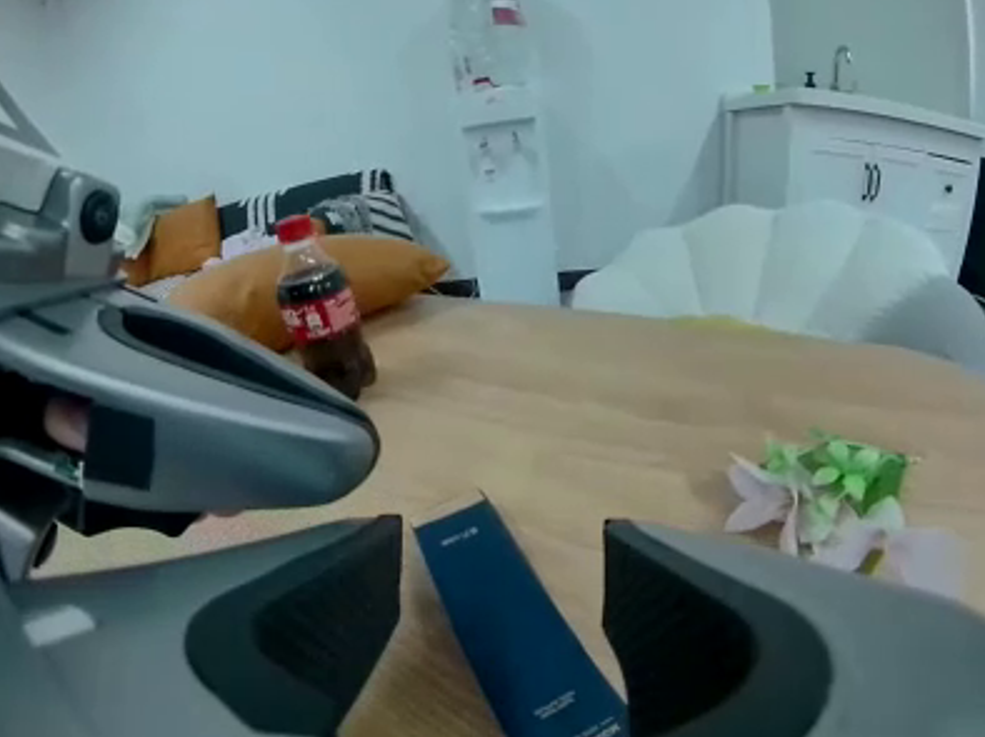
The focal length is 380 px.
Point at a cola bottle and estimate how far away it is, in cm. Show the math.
Pixel: (318, 306)
Edges: (286, 319), (353, 297)
Size in pixels = √((353 − 286)² + (319 − 297)²) = 71 px
Physical size ≈ 5.4 cm
Depth = focal length × physical size / size in pixels = 380 × 5.4 / 71 = 28.9 cm
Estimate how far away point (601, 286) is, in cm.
92.1
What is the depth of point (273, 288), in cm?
36.3
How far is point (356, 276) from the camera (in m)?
0.421
